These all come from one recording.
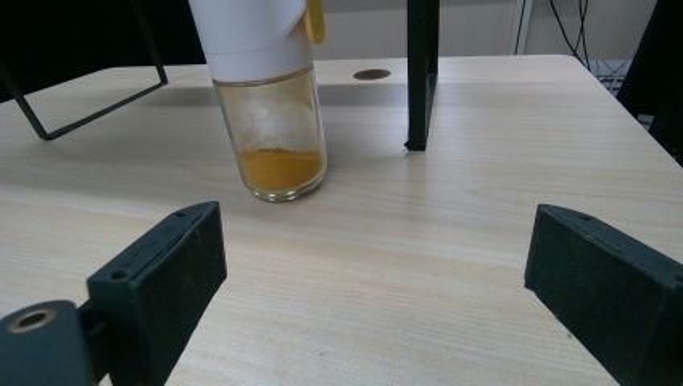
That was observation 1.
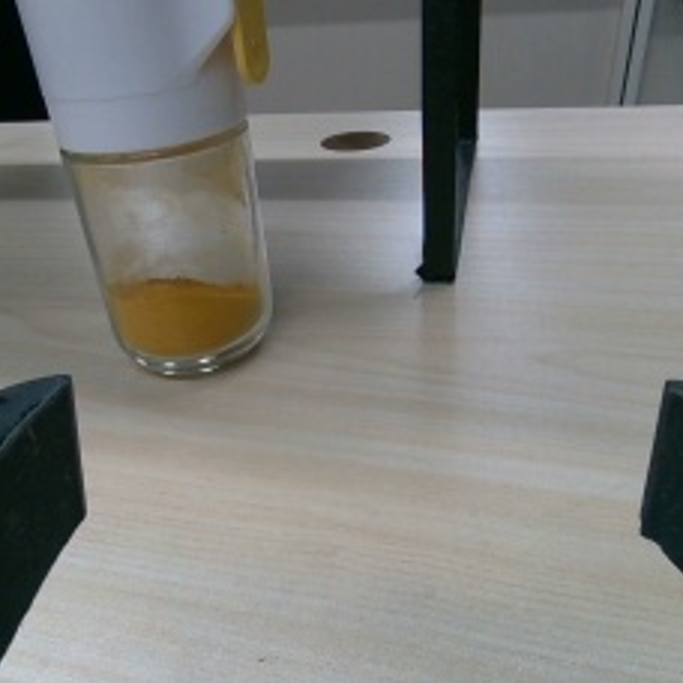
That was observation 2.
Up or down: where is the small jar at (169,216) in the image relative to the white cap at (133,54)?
down
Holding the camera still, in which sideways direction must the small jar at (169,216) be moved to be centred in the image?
right
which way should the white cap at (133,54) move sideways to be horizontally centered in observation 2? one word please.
right
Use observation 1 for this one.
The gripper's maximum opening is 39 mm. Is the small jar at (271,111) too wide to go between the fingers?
yep
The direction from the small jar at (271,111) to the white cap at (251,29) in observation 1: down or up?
up
